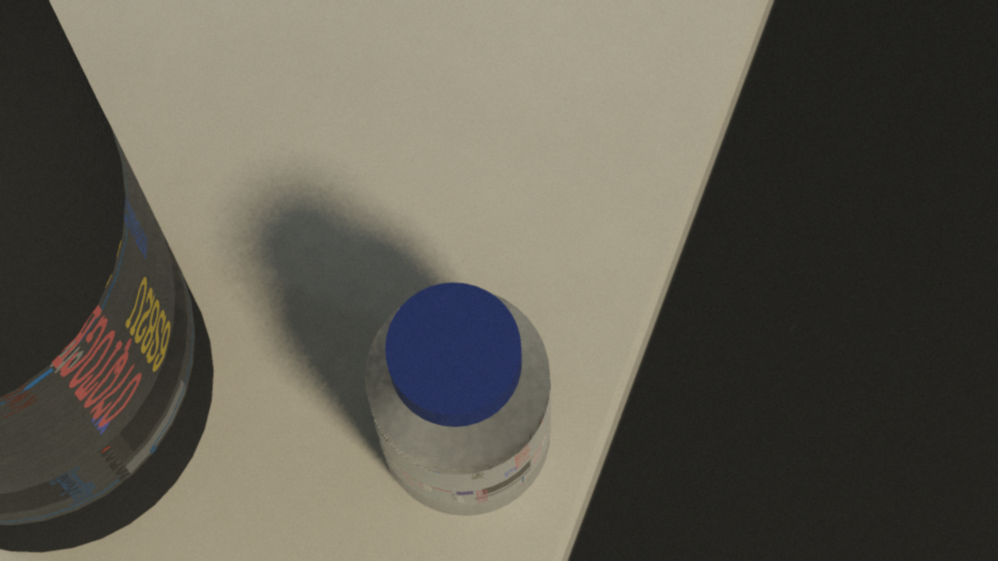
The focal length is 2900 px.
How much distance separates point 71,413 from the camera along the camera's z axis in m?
0.609

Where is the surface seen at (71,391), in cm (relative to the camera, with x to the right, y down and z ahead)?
(-8.8, 2.3, 59.7)

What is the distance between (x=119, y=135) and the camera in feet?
2.451

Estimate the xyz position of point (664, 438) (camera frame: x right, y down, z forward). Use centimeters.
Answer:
(8.8, 8.4, 154.2)

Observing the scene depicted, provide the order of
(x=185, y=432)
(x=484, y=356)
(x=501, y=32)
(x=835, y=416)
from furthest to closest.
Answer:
1. (x=835, y=416)
2. (x=501, y=32)
3. (x=185, y=432)
4. (x=484, y=356)

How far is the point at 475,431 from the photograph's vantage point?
0.649 m

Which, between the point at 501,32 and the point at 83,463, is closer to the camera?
the point at 83,463

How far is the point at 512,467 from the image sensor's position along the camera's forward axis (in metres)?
0.680

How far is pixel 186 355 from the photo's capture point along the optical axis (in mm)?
679

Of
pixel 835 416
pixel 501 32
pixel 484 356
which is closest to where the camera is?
pixel 484 356

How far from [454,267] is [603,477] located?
81.1 centimetres

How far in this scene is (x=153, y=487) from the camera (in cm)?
70.8

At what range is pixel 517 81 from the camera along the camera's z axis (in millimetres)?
749

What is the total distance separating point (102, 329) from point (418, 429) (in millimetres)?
92

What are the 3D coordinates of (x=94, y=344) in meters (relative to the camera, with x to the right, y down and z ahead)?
(-0.082, 0.013, 0.588)

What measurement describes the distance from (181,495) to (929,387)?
34.63 inches

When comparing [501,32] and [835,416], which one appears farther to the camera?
[835,416]

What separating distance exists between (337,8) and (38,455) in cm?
18.0

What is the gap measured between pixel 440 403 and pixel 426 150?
4.94 inches

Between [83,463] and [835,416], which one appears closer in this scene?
[83,463]

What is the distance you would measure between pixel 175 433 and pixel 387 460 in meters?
0.052

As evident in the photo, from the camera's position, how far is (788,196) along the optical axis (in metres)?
1.575

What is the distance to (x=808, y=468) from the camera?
1536 millimetres
